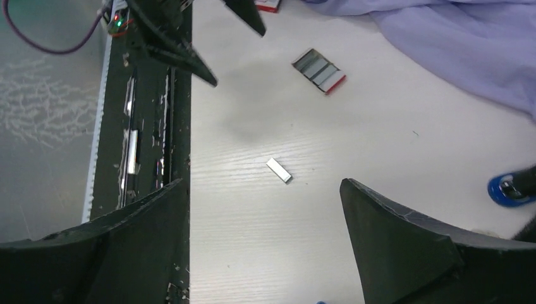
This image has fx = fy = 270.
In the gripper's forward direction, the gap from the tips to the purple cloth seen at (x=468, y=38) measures 23.0 cm.
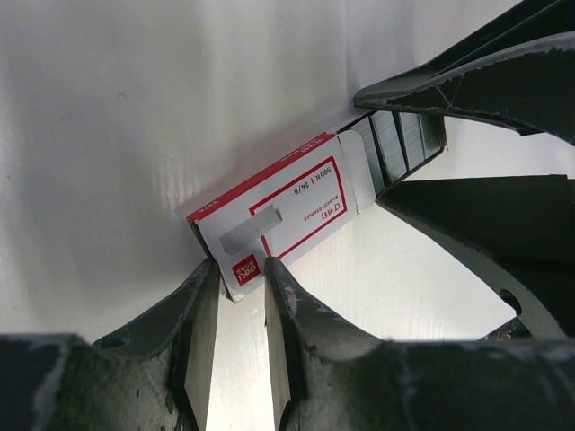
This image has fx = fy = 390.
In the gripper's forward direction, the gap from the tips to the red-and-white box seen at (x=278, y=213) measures 1.4 cm.
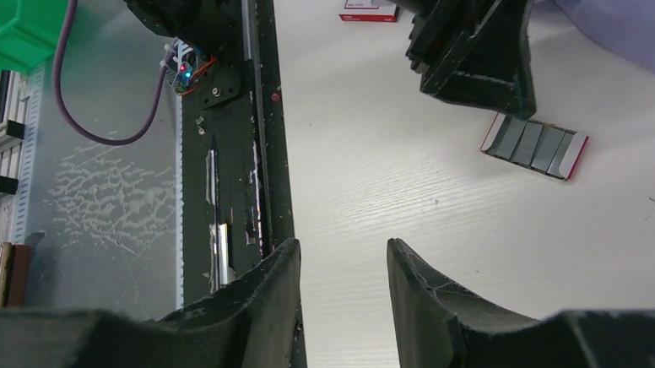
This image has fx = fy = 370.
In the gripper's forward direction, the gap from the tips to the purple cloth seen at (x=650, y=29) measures 18.7 cm.
